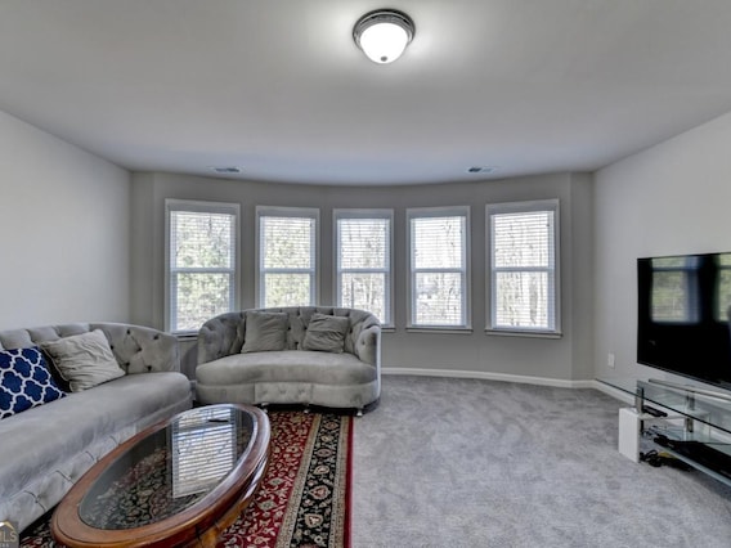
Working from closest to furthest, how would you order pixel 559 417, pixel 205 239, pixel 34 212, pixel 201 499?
pixel 201 499 → pixel 34 212 → pixel 559 417 → pixel 205 239

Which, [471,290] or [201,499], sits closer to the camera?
[201,499]

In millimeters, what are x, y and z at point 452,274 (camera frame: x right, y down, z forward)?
(1109, 8, 4779)

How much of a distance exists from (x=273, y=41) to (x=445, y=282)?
3.54 m

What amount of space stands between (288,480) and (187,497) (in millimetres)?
910

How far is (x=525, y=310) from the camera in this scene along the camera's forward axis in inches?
178

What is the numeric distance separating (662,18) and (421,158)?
2159 millimetres

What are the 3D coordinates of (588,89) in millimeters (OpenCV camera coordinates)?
(1426, -1184, 2420)

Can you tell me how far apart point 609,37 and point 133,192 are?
4.50 metres

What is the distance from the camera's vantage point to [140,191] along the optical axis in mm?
4129

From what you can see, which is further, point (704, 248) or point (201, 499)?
point (704, 248)

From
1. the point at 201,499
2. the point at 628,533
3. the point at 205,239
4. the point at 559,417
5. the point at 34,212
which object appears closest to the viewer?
the point at 201,499

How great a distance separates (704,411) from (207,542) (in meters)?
3.05

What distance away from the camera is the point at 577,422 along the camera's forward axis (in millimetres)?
3312

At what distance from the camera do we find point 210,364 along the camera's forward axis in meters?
3.48

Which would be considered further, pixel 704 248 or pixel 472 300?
pixel 472 300

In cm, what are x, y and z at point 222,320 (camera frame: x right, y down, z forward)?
(-157, 51, 395)

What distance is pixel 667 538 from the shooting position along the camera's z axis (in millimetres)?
1865

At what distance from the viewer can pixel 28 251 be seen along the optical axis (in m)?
2.83

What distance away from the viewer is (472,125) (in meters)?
2.96

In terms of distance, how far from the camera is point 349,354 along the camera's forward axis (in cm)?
391

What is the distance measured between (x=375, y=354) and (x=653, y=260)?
2502 mm

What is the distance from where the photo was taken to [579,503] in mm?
2131
